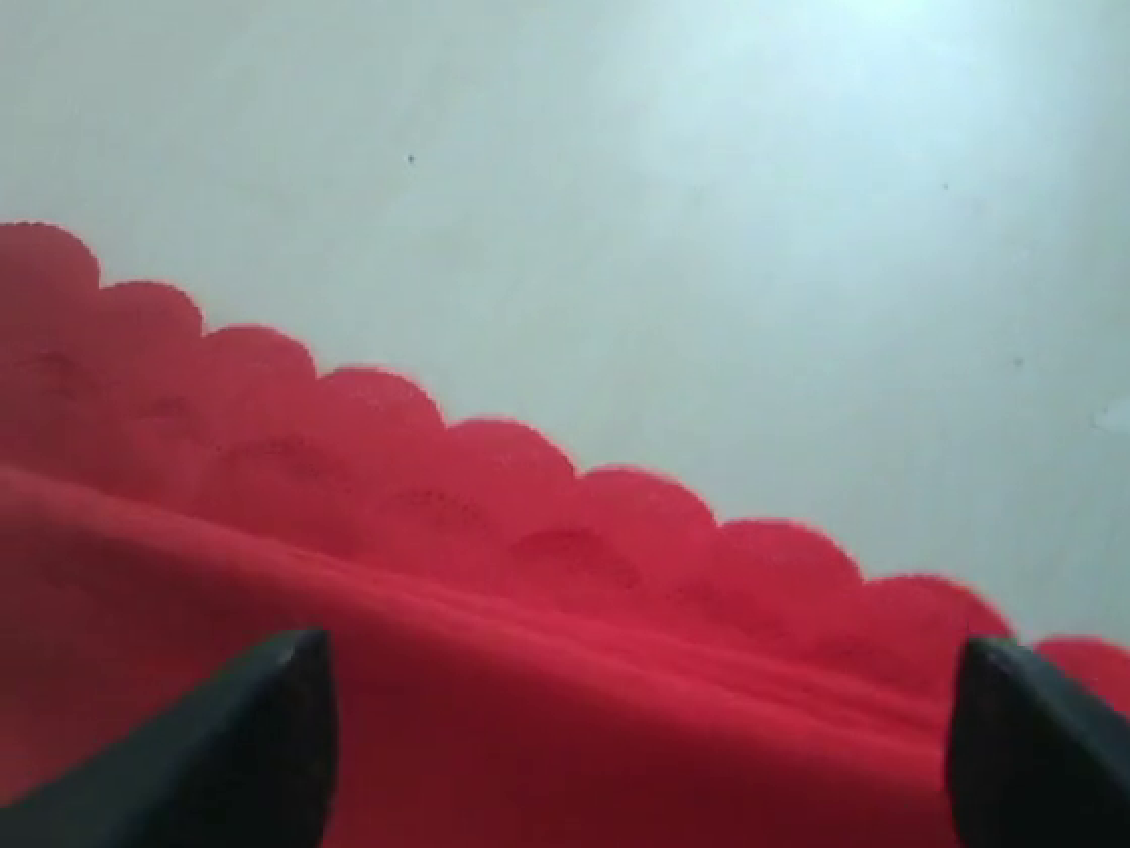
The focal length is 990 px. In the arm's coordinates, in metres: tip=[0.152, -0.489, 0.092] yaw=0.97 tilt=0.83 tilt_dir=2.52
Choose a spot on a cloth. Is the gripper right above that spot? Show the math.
Cloth: pixel (606, 810)
Spot straight below the gripper: (637, 811)
Offset right in the image ≈ -0.006 m
Offset up in the image ≈ 0.000 m
Image right, in the arm's axes = (cos(yaw), sin(yaw)) = (cos(0.97), sin(0.97)) = (0.565, 0.825)
Image up, in the arm's axes = (-sin(yaw), cos(yaw)) = (-0.825, 0.565)
Move = offset right × image right + offset up × image up = -0.006 × (0.565, 0.825) + 0.000 × (-0.825, 0.565) = (-0.003, -0.005) m
Goal = tip + move = (0.152, -0.489) + (-0.003, -0.005) = (0.149, -0.494) m
Distance to move = √((-0.003)² + (-0.005)²) = 0.006 m
Lined up (within 0.02 m)? 0.006 < 0.02, so yes
